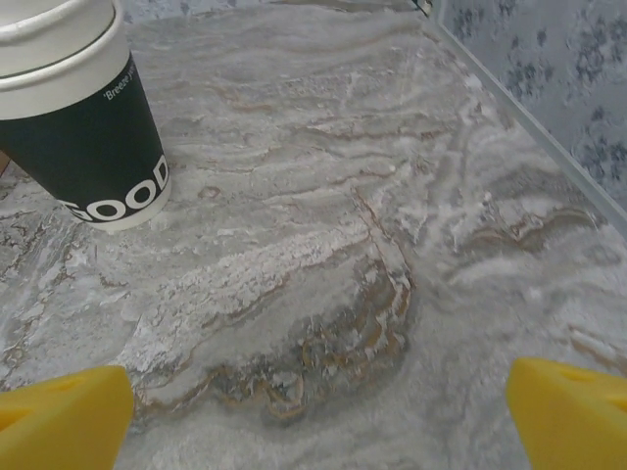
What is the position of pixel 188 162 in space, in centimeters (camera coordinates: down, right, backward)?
(-5.2, -9.0, -27.1)

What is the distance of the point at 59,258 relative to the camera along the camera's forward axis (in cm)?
22.7

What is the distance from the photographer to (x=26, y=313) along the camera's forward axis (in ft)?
0.677

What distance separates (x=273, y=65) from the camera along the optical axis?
34.1cm

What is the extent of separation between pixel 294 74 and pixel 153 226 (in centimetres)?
18.4

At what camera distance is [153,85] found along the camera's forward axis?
329 millimetres

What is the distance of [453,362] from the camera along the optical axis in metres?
0.184

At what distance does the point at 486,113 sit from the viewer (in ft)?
0.962

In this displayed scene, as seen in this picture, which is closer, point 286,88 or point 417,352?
point 417,352

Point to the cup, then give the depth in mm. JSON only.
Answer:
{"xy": [93, 147], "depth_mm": 182}

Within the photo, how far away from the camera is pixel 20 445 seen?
61mm

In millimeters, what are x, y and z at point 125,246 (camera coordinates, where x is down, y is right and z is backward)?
(7, -115, -231)

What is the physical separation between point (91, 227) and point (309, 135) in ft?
0.523

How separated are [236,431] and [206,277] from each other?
8.3 centimetres

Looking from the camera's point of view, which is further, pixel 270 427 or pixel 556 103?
pixel 556 103

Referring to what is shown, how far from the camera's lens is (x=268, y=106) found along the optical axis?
1.006ft

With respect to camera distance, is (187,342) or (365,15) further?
(365,15)

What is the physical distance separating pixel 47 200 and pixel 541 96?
41.2 cm
